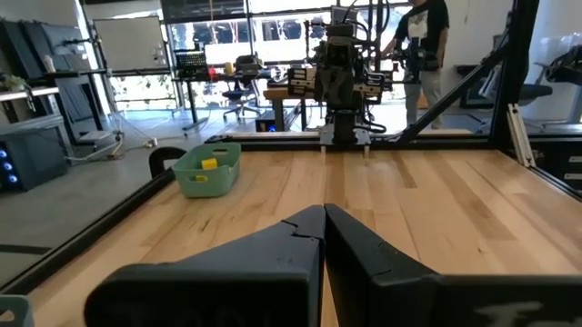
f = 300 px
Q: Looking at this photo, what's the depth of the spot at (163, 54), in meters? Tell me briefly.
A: Its depth is about 3.84 meters.
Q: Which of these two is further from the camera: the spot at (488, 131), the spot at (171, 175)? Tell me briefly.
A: The spot at (488, 131), by depth.
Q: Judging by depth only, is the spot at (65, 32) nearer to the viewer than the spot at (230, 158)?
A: no
